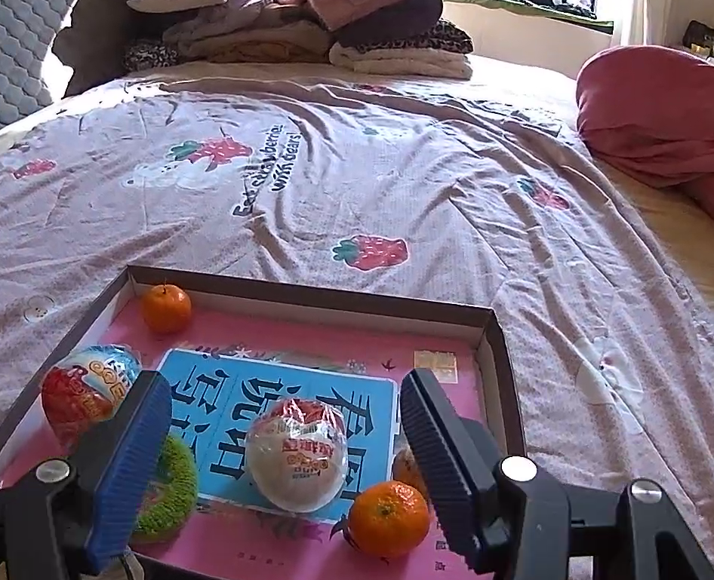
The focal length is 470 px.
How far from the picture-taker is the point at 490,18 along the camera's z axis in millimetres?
2342

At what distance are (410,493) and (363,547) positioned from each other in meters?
0.036

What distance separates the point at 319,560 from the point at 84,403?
15.4 centimetres

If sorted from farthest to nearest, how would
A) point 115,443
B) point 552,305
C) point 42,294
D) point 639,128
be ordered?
point 639,128
point 552,305
point 42,294
point 115,443

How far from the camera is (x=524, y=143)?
2.292ft

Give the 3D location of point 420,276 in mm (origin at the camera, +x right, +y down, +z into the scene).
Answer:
(59, -12, 426)

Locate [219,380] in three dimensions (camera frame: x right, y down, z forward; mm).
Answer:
(-93, 63, 305)

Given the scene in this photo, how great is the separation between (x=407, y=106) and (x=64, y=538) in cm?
83.6

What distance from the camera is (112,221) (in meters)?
0.444

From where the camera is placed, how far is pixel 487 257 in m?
0.453

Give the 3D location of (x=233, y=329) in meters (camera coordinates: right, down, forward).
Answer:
(-0.094, 0.031, 0.347)

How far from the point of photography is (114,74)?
1053 mm

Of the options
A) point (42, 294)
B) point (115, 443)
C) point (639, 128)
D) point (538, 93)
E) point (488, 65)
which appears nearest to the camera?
point (115, 443)

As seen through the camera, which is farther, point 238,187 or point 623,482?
point 238,187

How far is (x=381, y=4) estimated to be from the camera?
100.0 cm

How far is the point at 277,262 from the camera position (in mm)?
424

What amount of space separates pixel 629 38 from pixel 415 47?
1.989 m

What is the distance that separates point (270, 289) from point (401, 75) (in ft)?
3.065

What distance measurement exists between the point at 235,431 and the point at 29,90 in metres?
0.972

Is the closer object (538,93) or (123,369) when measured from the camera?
(123,369)

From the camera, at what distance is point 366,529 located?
0.205 m

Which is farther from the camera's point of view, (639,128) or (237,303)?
(639,128)

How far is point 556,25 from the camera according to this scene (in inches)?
90.49
